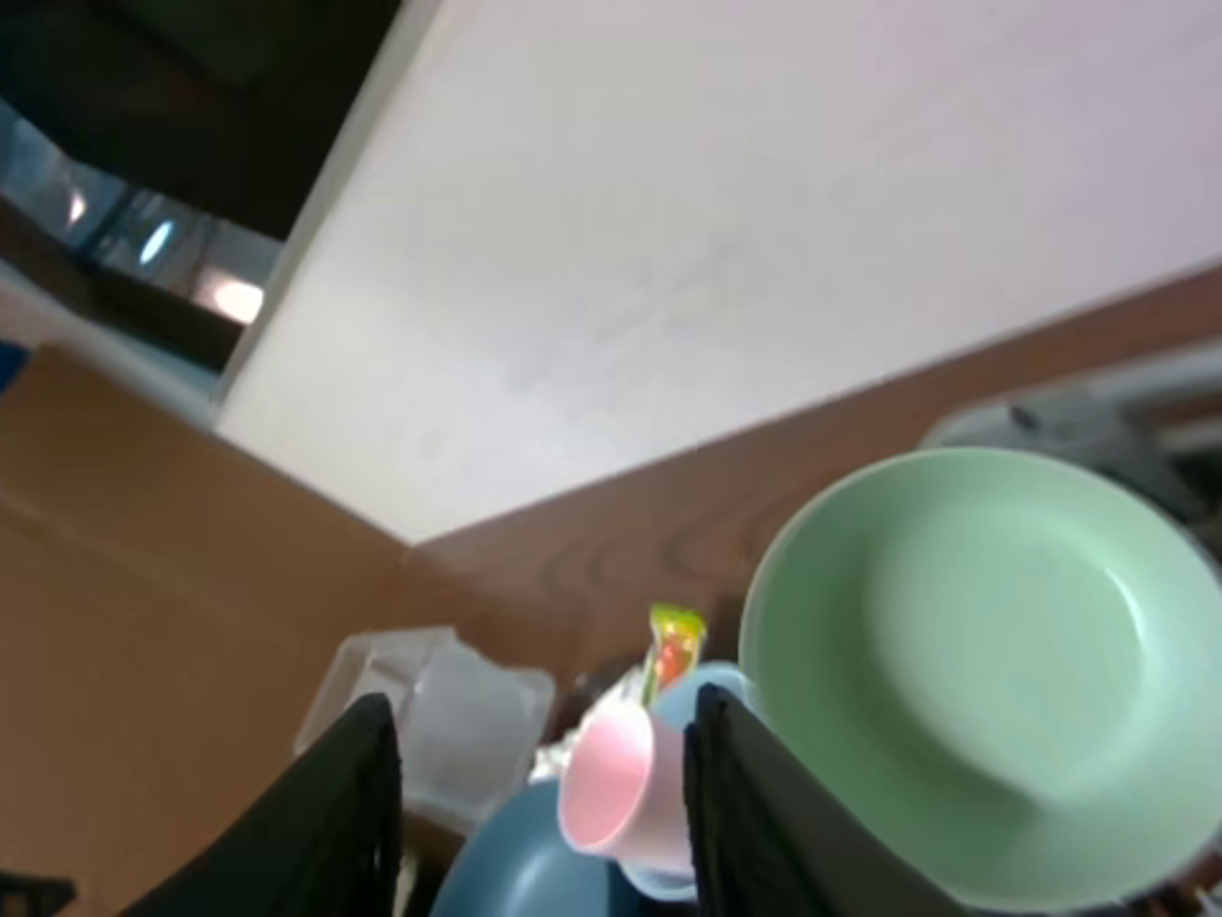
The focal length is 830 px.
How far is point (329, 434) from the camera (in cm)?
106.1
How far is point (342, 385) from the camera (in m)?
0.915
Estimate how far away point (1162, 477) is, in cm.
29.9
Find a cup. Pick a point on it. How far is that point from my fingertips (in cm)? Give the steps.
Where the fingertips would meet: pixel (525, 758), depth ≈ 9.5 cm
Cup: pixel (622, 811), depth ≈ 39.5 cm
Ahead = object depth - fingertip depth = 39.5 - 9.5 = 30.0 cm
Right of the fingertips ≈ 4.6 cm
Down from the fingertips ≈ 13.6 cm
Straight-line distance = √(ahead² + right² + down²) = √(30.0² + 4.6² + 13.6²) = 33.3 cm
